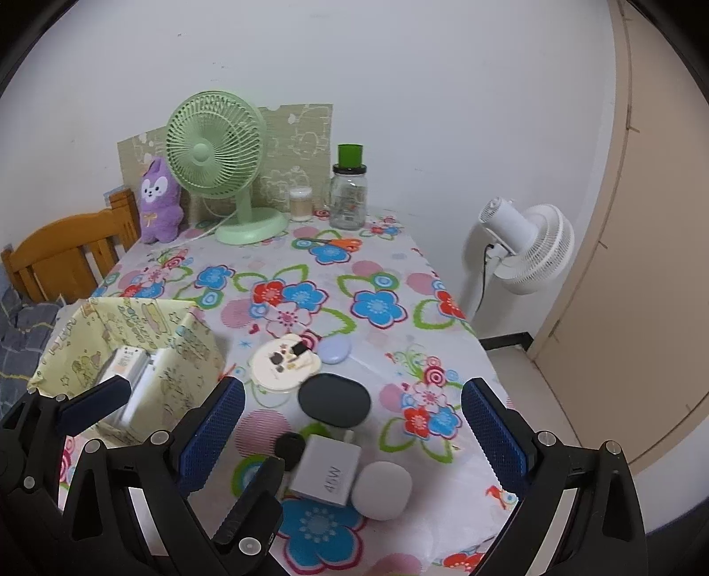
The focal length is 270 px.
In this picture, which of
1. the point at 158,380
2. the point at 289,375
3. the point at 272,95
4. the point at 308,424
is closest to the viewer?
the point at 158,380

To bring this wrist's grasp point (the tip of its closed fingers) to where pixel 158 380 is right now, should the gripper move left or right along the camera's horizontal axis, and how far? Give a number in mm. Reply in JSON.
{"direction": "left", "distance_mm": 153}

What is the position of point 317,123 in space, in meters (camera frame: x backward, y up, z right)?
(-0.549, 0.430, -0.084)

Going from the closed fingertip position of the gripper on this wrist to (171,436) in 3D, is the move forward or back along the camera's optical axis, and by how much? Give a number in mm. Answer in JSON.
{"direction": "back", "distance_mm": 65}

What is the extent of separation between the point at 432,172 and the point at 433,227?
17.5 cm

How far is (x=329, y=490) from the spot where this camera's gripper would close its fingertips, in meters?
0.12

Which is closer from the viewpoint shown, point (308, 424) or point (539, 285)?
point (308, 424)

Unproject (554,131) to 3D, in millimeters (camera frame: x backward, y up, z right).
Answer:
(-573, 565, 665)

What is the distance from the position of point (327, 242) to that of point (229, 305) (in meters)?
0.24

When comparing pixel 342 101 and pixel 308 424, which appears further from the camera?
pixel 342 101

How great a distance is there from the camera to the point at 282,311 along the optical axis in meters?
0.38

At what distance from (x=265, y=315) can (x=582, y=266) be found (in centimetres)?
121.6

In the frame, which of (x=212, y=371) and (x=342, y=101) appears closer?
(x=212, y=371)

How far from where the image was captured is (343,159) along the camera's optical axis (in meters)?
0.50

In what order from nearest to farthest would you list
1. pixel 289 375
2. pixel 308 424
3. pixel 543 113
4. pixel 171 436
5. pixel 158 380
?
pixel 171 436 < pixel 158 380 < pixel 308 424 < pixel 289 375 < pixel 543 113

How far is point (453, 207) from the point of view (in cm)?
73.9

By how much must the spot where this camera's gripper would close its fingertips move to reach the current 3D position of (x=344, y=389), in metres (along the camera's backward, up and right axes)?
(-0.137, -0.050, -0.009)

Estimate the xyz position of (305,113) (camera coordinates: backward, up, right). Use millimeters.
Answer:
(-526, 451, -112)

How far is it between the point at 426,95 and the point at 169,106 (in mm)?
649

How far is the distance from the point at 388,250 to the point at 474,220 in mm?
434

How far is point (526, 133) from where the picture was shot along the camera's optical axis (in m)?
0.59

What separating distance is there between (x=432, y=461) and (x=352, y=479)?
0.08 metres

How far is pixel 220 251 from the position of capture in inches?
19.93

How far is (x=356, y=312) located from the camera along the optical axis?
1.252 feet

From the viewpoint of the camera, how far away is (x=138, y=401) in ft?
0.48

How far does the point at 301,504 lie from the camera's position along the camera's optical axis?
0.612ft

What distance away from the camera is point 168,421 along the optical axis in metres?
0.17
